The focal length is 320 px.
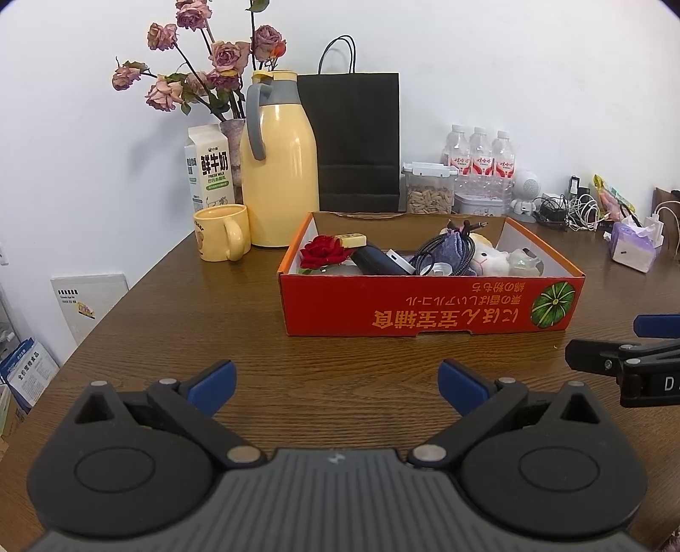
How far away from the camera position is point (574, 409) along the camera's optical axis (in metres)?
0.07

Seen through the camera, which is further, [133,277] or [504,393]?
[133,277]

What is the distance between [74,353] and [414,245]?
0.52m

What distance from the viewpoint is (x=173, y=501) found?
4.1cm

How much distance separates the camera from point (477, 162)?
26.64 inches

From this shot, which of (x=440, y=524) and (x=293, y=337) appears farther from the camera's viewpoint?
(x=293, y=337)

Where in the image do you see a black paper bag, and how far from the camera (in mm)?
[353, 140], 605 mm

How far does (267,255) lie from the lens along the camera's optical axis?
52.0 centimetres

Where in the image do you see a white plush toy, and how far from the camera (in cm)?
(489,257), 34.3 cm

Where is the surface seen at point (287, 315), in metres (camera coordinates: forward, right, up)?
(0.308, -0.050, -0.031)

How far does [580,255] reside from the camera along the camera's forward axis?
1.683ft

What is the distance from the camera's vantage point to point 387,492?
0.157 feet

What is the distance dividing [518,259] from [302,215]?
35.3 cm

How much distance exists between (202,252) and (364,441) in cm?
42.2

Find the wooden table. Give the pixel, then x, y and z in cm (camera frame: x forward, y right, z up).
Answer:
(323, 374), at (27.2, -1.3, -7.9)

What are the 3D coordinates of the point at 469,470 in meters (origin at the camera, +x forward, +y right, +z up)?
(0.051, 0.026, -0.037)

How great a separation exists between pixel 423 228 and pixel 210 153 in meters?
0.42

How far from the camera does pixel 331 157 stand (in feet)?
2.05

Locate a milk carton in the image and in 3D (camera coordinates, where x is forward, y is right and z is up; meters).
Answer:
[208,170], at (0.557, -0.252, 0.222)

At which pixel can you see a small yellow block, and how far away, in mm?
[351, 240], 353 mm

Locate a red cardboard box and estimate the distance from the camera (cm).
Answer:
(429, 306), 29.3 cm

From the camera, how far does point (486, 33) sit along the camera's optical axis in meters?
0.55

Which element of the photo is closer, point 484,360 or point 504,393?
point 504,393
